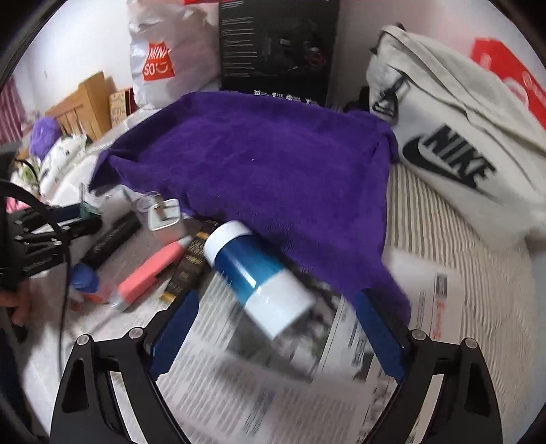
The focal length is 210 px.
> Width of the bottle at (272, 295) greater than 0.6 inches?
a. Yes
b. No
a
> How far off is the towel at (300, 173) from whoever took this picture?
a. 30.8 inches
b. 16.0 inches
c. 8.3 inches
c
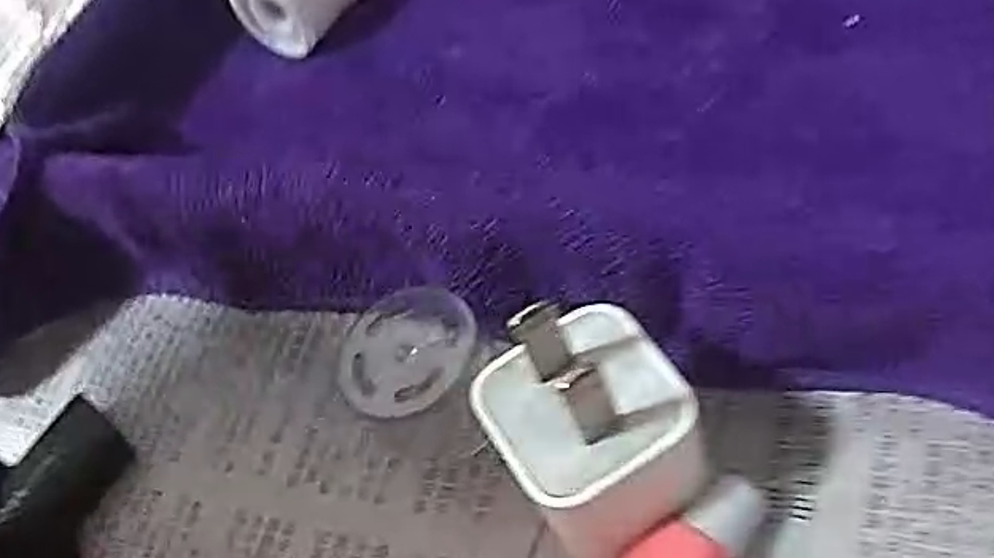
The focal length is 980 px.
> How far off is the small white adapter from whoever took this picture?
a. 5.2 inches
b. 2.7 inches
c. 9.9 inches
a
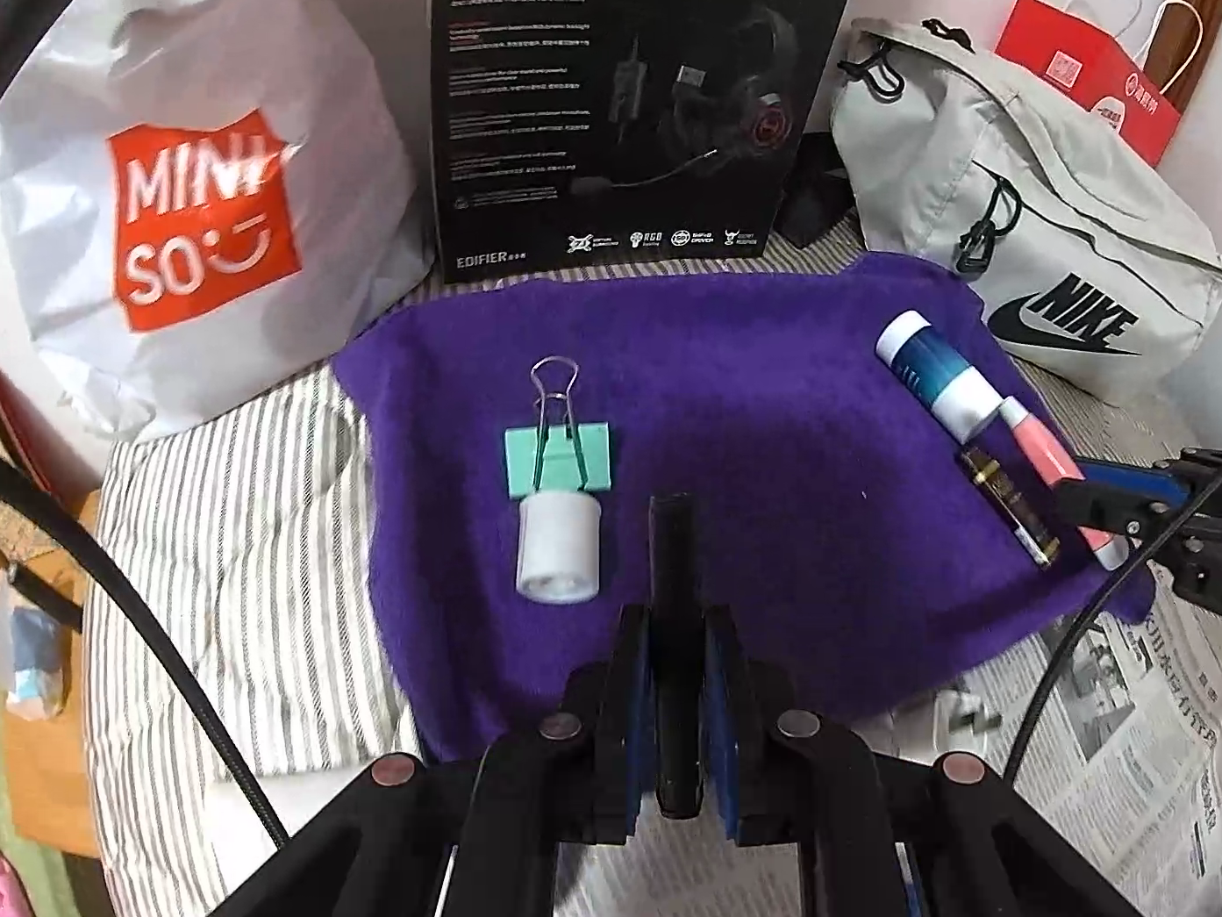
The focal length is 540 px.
> How far off is the white roll at (558, 537) from whoever took this picture?
a. 9.7 inches
b. 6.9 inches
b
